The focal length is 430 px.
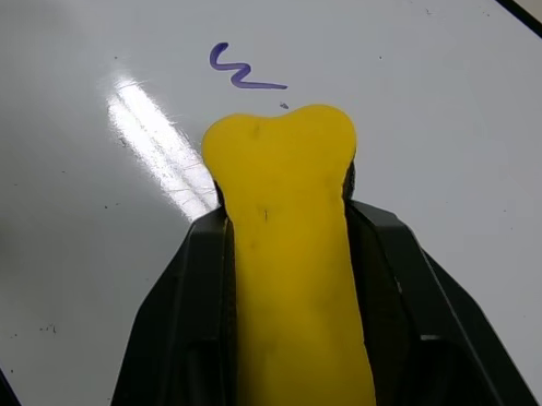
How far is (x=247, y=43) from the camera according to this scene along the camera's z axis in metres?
0.157

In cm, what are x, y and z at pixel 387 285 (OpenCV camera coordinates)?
(1.9, 1.4, 7.3)

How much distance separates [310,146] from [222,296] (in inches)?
1.70

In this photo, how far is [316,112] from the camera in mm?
104

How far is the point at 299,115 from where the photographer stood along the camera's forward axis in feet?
0.341

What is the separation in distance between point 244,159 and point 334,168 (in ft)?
0.066

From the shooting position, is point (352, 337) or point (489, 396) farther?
point (352, 337)

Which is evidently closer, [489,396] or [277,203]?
[489,396]

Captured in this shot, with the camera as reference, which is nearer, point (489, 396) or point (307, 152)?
point (489, 396)

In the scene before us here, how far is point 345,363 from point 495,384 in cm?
2.6

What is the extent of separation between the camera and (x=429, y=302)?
6.8 cm

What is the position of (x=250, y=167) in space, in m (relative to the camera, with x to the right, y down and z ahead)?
(-0.005, -0.008, 0.095)

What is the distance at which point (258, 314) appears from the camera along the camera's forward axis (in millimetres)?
82

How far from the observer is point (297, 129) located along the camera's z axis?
100 mm

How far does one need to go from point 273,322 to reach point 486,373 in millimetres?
35

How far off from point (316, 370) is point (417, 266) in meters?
0.026

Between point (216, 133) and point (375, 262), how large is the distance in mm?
46

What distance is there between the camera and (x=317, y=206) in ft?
0.301

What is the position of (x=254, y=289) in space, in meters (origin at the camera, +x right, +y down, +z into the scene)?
(-0.003, 0.017, 0.084)

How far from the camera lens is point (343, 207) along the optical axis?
0.304 ft

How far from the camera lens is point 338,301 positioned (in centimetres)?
8.4
